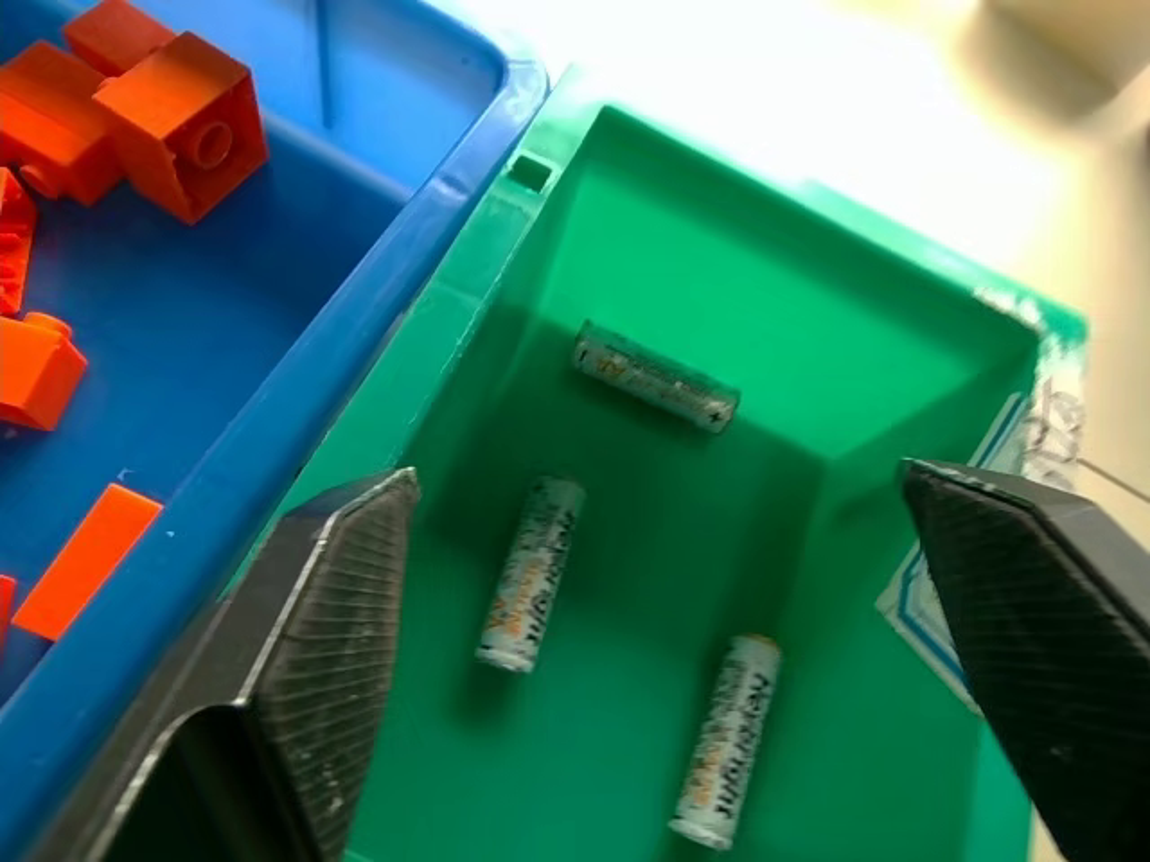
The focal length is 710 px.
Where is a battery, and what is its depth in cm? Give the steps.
Location: (532, 570)
Edges: (502, 667), (560, 479)
Apparent size = √((560 − 502)² + (667 − 479)²) = 197 px
Physical size ≈ 5.2 cm
Depth = focal length × physical size / apparent size = 710 × 5.2 / 197 = 18.7 cm
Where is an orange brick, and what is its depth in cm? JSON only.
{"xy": [114, 525], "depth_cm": 15.0}
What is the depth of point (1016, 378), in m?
0.16
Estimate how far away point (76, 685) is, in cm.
9.7
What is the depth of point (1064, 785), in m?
0.07
